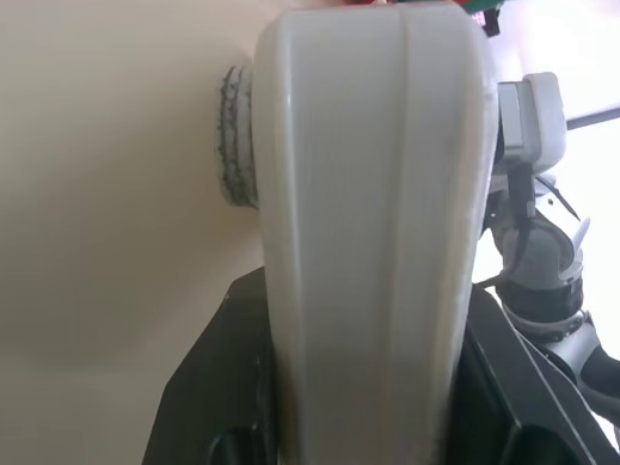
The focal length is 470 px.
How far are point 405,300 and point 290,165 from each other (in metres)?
0.021

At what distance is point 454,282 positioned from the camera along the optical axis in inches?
2.24

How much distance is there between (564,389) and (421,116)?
0.121 feet

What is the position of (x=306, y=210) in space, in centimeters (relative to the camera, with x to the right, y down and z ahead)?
(0.0, -0.3, 5.6)

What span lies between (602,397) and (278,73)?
41.8cm

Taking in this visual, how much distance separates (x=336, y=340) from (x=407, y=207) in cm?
1.9

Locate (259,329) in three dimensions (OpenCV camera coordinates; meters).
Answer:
(-0.007, 0.013, 0.063)

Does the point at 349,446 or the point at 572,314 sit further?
the point at 572,314

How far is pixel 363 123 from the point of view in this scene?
0.055 metres

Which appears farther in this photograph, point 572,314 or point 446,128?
point 572,314

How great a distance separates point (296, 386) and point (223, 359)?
10 millimetres

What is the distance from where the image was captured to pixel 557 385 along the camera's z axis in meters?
0.057

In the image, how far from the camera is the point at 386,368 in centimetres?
5.9

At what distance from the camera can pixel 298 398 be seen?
0.203ft

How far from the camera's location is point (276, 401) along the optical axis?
63 mm

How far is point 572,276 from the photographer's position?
0.323 m

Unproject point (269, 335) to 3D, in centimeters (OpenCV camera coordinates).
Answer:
(-0.5, 1.4, 6.3)

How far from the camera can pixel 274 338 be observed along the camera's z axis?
61 millimetres

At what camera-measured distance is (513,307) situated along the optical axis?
363 mm

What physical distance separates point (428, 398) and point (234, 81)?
0.052m

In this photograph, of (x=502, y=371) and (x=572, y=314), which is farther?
(x=572, y=314)
